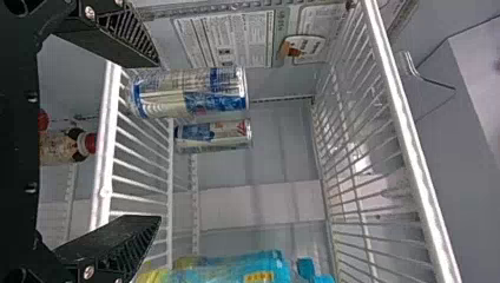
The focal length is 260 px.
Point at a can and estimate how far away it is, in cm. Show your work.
Position in the image: (216, 137)
Edges: (176, 140), (250, 133)
Span in pixels = √((250 − 176)² + (140 − 133)²) = 74 px
Physical span ≈ 12.3 cm
Depth = focal length × physical span ÷ span in pixels = 260 × 12.3 ÷ 74 = 43.2 cm
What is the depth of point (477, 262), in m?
0.405
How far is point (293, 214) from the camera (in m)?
0.534
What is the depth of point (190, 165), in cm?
56.8
